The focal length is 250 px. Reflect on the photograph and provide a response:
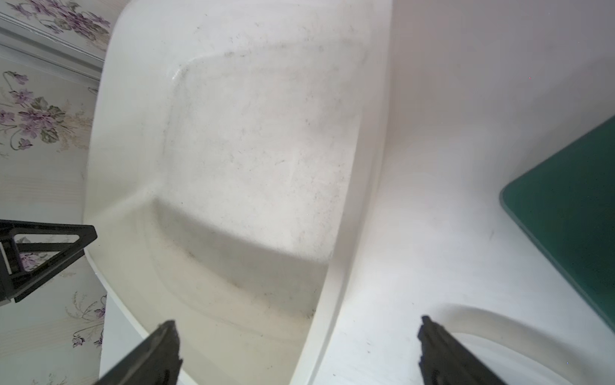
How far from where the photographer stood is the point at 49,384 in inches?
16.67

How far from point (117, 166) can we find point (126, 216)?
0.207 ft

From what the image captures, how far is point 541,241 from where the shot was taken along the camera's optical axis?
0.395ft

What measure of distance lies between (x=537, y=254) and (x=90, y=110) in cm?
64.3

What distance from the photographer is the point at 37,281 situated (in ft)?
0.734

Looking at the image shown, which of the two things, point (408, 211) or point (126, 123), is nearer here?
point (408, 211)

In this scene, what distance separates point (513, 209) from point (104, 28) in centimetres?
51.9

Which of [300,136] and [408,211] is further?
[300,136]

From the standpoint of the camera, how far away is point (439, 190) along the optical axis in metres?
0.161

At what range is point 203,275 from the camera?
268 millimetres

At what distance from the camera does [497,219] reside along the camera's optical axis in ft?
0.476

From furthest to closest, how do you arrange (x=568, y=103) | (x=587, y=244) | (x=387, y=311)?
(x=387, y=311), (x=568, y=103), (x=587, y=244)

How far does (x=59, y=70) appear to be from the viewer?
16.30 inches

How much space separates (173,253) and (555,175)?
33.7 centimetres

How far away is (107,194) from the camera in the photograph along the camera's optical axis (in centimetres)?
31.3

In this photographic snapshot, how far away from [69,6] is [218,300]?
411 mm

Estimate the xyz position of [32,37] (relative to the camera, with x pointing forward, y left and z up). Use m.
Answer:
(0.376, 0.439, 0.230)

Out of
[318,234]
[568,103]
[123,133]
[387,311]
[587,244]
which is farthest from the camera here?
[123,133]

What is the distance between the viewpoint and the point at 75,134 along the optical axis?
1.439ft

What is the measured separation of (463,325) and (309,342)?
9.1 cm

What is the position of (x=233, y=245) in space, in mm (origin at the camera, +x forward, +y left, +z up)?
(248, 74, -49)

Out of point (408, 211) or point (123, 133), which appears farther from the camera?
point (123, 133)

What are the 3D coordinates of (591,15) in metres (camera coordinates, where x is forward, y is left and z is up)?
(0.134, -0.141, 0.082)
